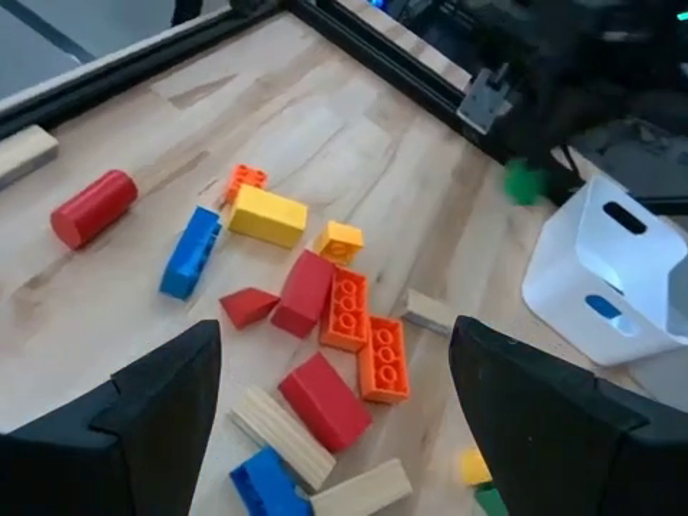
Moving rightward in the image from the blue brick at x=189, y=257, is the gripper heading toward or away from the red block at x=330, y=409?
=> toward
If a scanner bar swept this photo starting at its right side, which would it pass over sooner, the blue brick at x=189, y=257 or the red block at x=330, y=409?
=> the red block
